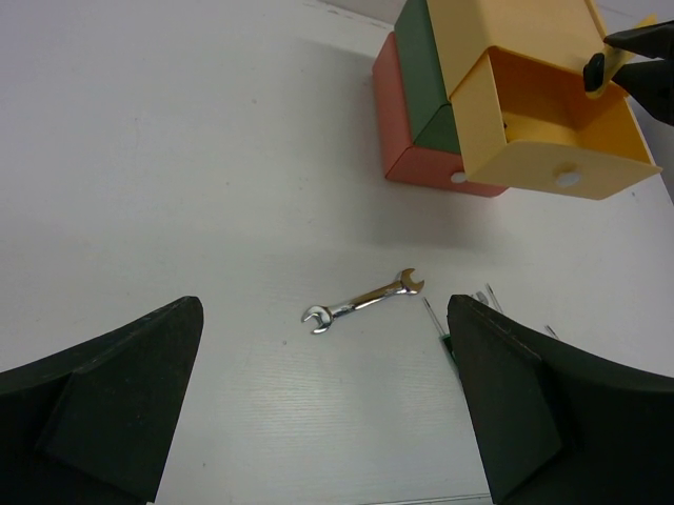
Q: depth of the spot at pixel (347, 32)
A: 62.1 cm.
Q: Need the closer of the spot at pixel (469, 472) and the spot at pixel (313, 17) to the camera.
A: The spot at pixel (469, 472).
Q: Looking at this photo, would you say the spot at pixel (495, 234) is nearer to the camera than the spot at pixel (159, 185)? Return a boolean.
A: False
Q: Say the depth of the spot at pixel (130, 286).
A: 37.4 cm.
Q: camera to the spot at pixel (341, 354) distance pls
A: 42.0 cm.
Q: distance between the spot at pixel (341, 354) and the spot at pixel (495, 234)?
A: 28.8 cm.
